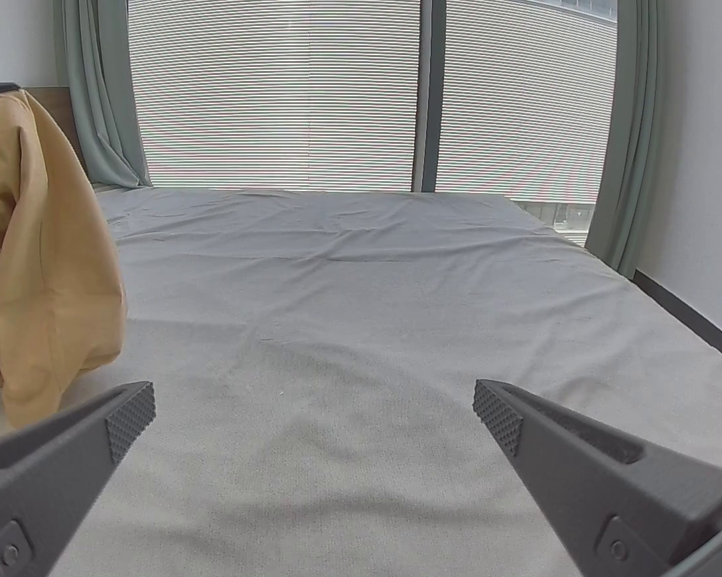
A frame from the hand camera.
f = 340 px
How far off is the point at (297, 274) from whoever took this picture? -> 75.0 centimeters.
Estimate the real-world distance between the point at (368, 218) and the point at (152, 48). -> 122.6 centimeters.
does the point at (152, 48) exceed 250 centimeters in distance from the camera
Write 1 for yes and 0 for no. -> 0
